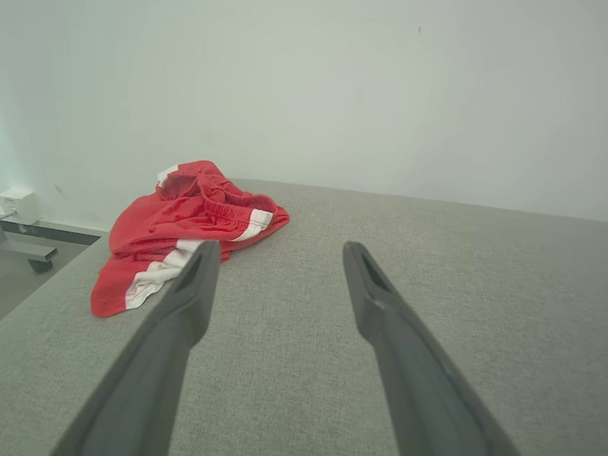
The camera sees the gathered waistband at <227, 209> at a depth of 13 in.
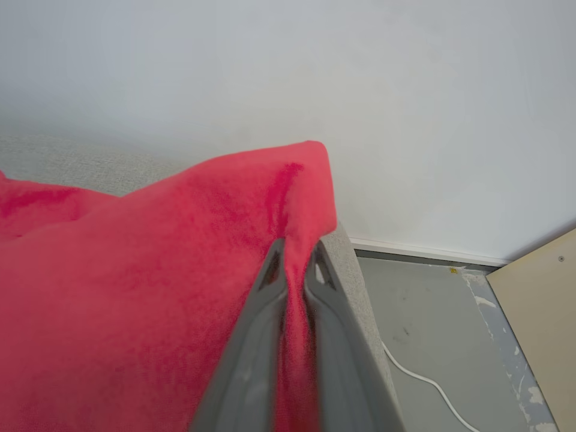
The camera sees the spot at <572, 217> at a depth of 23 in.
